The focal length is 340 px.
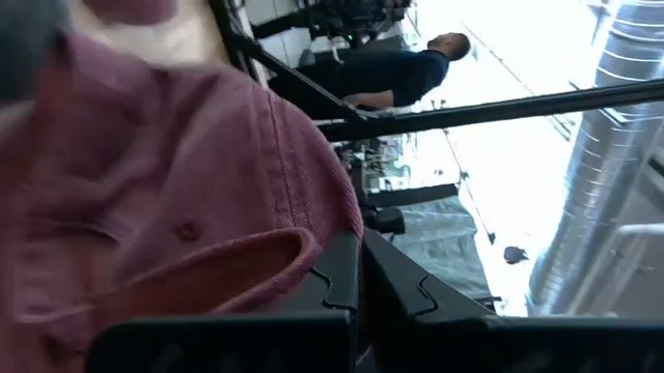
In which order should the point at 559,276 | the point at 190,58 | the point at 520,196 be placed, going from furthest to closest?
the point at 520,196, the point at 559,276, the point at 190,58

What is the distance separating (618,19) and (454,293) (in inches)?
101.13

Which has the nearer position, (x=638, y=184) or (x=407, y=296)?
(x=407, y=296)

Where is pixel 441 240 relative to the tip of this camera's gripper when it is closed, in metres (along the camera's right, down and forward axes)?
(0.793, 0.368, 2.411)

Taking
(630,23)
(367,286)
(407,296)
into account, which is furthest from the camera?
(630,23)

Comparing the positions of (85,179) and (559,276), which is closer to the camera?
(85,179)

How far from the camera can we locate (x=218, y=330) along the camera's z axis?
0.112 feet

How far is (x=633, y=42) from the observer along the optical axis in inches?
72.36

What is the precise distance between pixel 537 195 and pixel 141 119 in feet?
12.765

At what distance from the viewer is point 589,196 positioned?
2558 mm

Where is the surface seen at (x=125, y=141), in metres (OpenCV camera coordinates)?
(-0.126, -0.029, 0.200)

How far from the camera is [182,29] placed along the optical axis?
1.657 ft

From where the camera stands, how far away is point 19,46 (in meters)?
0.231

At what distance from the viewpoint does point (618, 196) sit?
2491 mm

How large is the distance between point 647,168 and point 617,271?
31.09 inches

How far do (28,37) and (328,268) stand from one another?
299 millimetres

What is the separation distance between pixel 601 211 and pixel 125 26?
3.225 metres

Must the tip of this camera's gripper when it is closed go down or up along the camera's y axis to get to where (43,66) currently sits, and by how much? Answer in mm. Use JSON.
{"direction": "up", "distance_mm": 110}

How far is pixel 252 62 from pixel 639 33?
2.200 meters

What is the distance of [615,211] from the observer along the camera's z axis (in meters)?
2.569

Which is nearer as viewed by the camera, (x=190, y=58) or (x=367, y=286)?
(x=367, y=286)

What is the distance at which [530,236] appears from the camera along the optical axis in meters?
3.530

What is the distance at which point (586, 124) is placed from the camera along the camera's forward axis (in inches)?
93.24

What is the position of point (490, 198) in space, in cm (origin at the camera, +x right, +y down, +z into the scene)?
(176.7, 10.2, 380.0)

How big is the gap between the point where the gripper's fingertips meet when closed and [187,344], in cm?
7.9

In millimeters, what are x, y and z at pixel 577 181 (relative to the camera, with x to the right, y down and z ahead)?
(1845, -58, 2528)

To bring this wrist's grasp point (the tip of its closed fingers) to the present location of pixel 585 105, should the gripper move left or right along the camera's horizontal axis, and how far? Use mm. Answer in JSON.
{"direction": "right", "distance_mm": 489}
